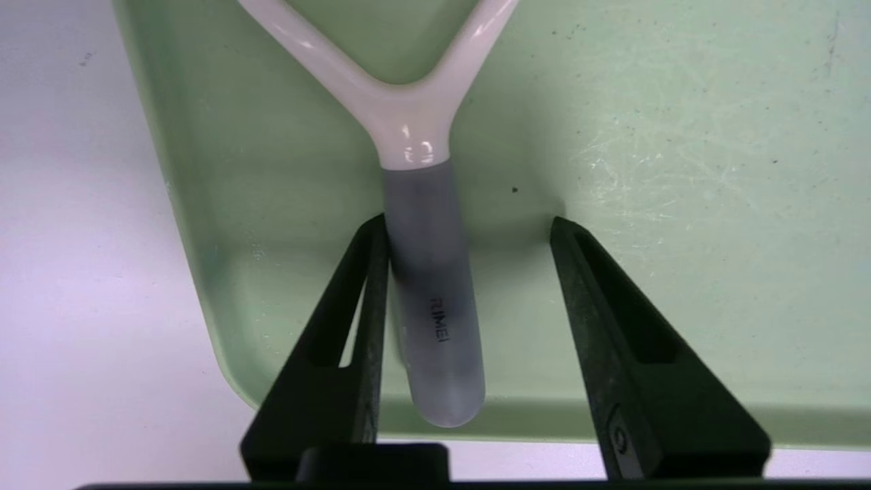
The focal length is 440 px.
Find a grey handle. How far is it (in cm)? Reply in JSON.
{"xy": [422, 205], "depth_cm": 10.5}
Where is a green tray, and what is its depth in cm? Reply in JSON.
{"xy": [663, 121], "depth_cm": 10.3}
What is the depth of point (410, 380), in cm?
14.7
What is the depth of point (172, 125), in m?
0.109
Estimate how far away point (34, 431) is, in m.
0.172
